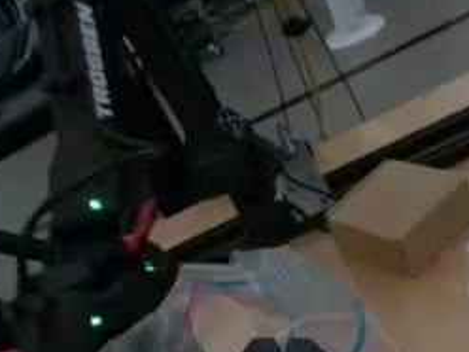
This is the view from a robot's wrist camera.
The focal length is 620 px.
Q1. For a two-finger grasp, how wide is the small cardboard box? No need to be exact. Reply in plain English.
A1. Looks like 0.12 metres.

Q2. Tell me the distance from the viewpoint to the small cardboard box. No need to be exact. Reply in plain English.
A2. Looks like 0.60 metres.

